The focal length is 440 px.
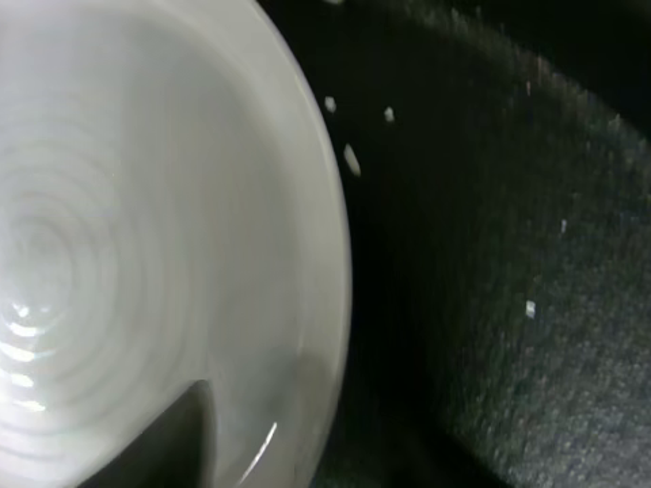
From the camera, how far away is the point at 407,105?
0.336 ft

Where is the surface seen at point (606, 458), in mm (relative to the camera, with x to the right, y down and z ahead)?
(56, 43, 92)

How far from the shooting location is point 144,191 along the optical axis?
110 mm

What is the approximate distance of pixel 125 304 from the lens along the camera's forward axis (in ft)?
0.360

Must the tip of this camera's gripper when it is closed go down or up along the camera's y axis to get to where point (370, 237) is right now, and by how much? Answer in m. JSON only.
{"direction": "up", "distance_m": 0.036}

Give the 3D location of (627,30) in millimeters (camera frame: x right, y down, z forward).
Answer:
(56, -40, 87)

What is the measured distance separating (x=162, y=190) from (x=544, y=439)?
103 millimetres

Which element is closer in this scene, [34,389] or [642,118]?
[642,118]

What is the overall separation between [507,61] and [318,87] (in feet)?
0.137

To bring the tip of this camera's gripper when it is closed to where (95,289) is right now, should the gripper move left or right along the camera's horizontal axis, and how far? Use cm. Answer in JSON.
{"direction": "left", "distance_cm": 5.3}

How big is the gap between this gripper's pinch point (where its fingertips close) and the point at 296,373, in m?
0.008

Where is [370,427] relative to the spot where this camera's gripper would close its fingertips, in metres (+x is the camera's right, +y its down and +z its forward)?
(0.018, 0.007, 0.006)

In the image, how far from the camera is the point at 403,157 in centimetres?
10.3

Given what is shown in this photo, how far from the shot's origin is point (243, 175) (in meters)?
0.106

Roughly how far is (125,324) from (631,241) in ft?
0.380

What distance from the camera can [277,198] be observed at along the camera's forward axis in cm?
10.5

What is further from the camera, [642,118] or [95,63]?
[95,63]

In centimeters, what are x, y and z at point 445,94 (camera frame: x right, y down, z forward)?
(2.7, -3.4, 10.1)

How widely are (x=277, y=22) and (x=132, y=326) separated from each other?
85mm

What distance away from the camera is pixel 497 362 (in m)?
0.096

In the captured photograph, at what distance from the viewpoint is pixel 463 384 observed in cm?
9.7

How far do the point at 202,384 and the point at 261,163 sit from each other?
5.5cm

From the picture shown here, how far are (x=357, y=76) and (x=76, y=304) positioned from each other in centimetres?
9.2

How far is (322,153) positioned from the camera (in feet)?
0.340
